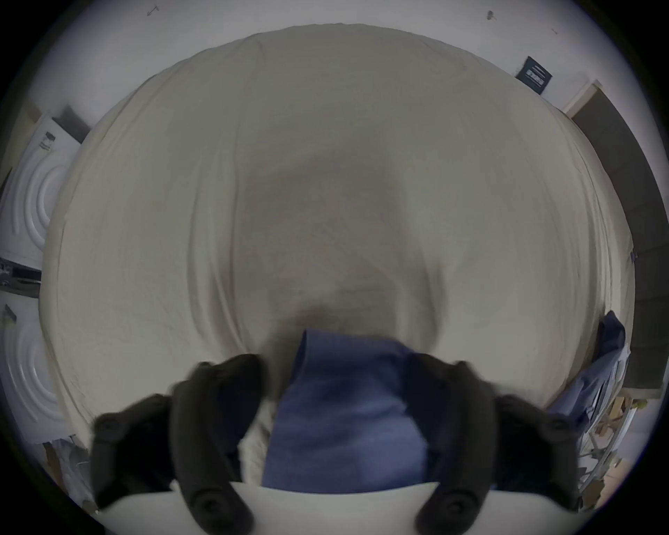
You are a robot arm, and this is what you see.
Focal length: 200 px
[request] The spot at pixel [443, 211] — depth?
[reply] 16 centimeters
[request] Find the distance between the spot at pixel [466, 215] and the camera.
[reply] 16 centimeters
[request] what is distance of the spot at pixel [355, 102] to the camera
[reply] 18 centimeters
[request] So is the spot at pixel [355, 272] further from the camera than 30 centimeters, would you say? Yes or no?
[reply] No
